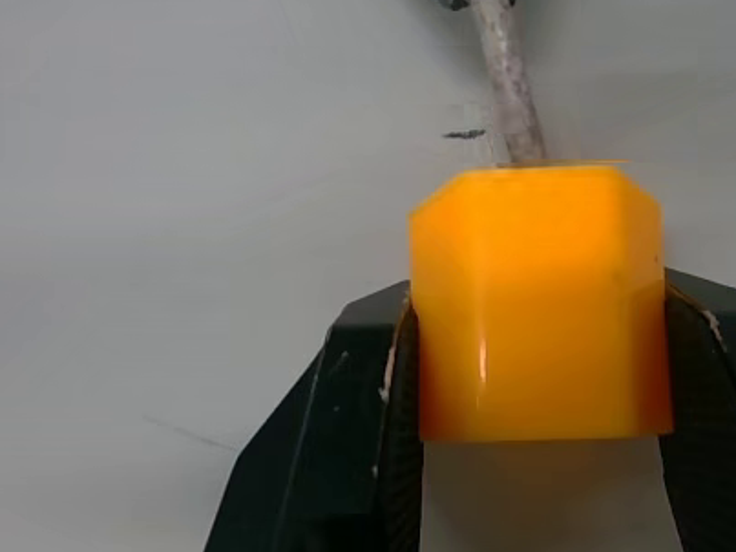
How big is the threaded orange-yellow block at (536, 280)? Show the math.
Real span ≈ 3.0 cm
Endpoints: (531, 169), (545, 439)
Span in the image = √((545 − 531)² + (439 − 169)²) = 270 px
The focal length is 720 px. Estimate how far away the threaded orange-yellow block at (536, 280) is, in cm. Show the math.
Distance from the camera = focal length × real span ÷ span in the image = 720 × 3.0 ÷ 270 = 8.0 cm
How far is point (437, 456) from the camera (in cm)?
9.2
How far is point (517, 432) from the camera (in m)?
0.074
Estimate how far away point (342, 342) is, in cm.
7.5
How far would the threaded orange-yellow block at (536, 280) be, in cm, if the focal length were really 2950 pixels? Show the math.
Distance from the camera = focal length × real span ÷ span in the image = 2950 × 3.0 ÷ 270 = 32.8 cm
